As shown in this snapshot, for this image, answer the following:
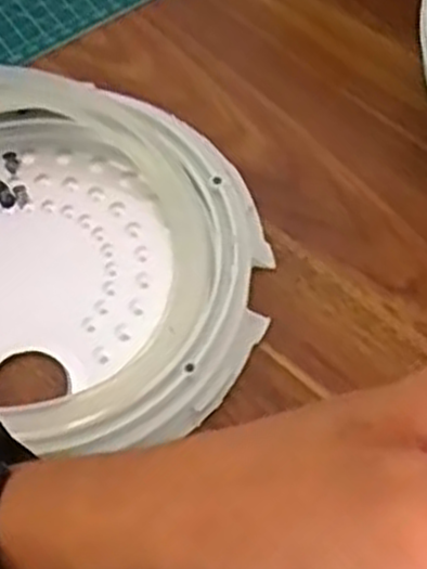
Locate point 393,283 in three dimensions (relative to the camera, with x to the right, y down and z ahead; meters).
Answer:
(0.075, 0.000, 0.373)

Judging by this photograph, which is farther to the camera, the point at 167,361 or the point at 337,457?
the point at 167,361

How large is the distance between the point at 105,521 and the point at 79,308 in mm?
171

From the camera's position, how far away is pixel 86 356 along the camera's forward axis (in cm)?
35.5

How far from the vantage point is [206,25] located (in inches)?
17.84

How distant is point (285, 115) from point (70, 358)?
6.38 inches

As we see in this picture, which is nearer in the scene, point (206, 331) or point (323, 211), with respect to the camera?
point (206, 331)

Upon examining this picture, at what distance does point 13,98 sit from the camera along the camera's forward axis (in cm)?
40.5

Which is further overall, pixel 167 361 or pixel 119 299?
pixel 119 299

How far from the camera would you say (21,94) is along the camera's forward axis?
0.405m

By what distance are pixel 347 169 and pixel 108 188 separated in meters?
0.110

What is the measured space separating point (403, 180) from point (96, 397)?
17.6cm

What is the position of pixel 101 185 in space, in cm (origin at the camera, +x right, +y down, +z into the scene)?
(-5.2, -4.5, 39.8)

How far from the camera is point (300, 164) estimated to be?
412 millimetres

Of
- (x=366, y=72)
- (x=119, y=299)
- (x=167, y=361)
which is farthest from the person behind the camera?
(x=366, y=72)

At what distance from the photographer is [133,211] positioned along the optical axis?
39.3 cm

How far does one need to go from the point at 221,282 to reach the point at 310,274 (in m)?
0.046

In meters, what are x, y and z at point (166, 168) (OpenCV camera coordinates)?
(-0.021, -0.051, 0.391)

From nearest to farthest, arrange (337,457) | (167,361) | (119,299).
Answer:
(337,457)
(167,361)
(119,299)

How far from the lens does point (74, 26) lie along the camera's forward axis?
45.0 centimetres

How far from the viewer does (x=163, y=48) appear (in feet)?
1.459

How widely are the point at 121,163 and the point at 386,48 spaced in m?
0.147

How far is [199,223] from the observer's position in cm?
37.0
